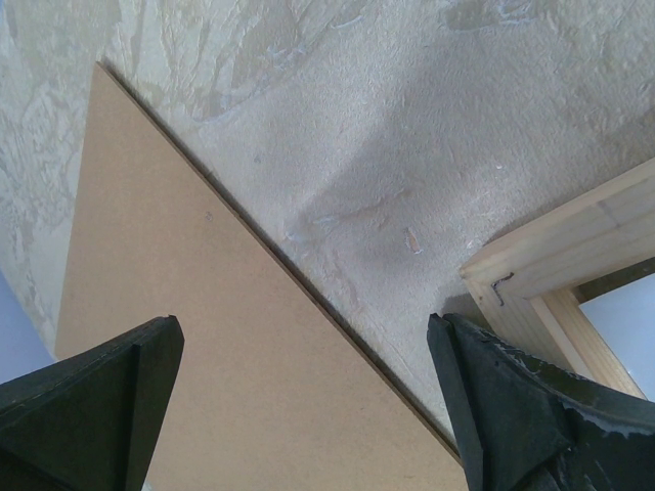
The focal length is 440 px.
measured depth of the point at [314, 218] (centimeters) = 17
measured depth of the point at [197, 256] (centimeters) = 22
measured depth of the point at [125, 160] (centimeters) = 23
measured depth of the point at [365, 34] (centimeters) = 14
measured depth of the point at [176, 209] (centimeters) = 22
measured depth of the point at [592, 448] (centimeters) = 6
